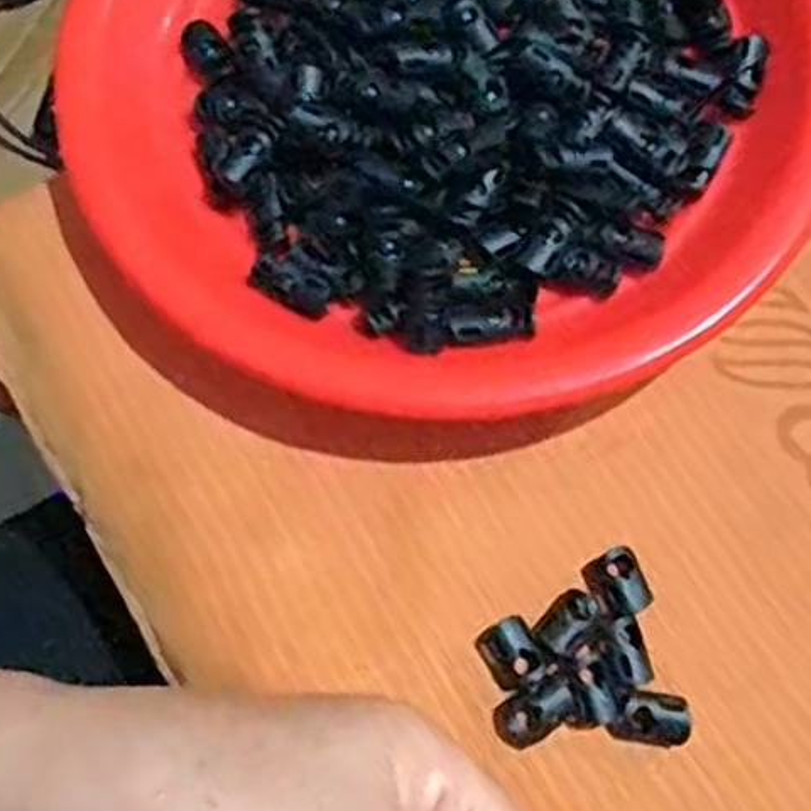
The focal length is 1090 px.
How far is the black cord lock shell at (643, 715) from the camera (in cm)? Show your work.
Edge pixels: (606, 725), (688, 741)
Actual size ~ 2.4 cm
Size in the image = sqrt((688 - 606)**2 + (741 - 725)**2) = 84 px
Depth = focal length * actual size / size in the image = 1090 * 2.4 / 84 = 31.1 cm
